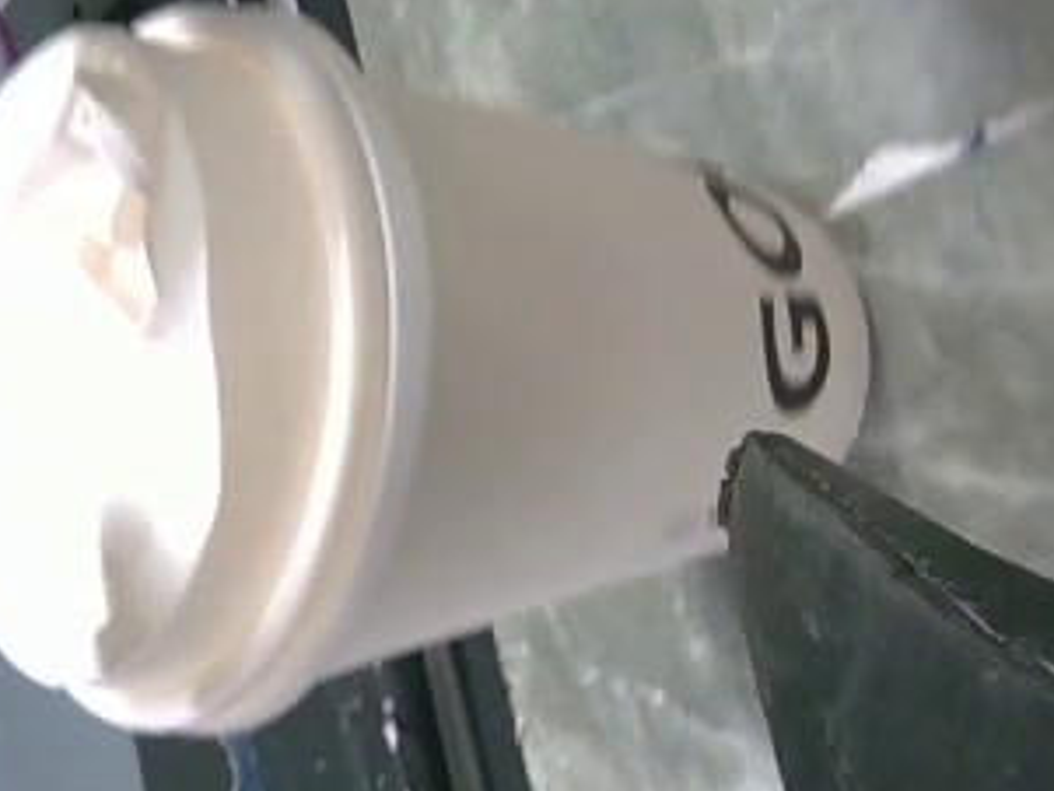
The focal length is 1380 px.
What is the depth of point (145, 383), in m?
0.14
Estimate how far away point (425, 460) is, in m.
0.15
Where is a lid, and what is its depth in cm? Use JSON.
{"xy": [162, 369], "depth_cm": 13.9}
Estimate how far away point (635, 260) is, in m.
0.17
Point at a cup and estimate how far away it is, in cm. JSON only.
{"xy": [334, 369], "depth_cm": 13.8}
